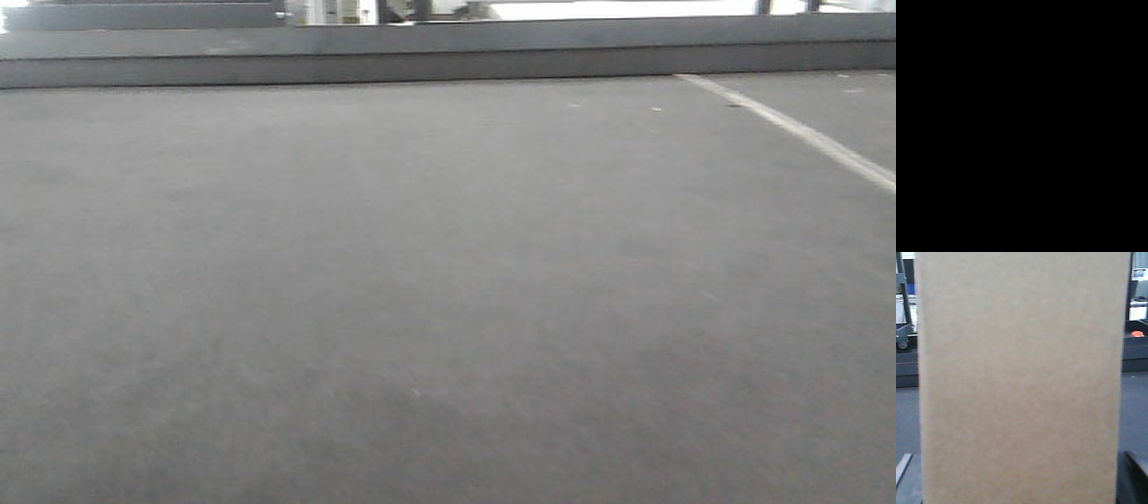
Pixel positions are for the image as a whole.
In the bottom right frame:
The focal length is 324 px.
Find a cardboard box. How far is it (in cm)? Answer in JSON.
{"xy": [1020, 390], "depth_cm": 7.6}
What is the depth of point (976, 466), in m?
0.080
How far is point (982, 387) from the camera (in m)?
0.076
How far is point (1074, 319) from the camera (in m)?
0.074
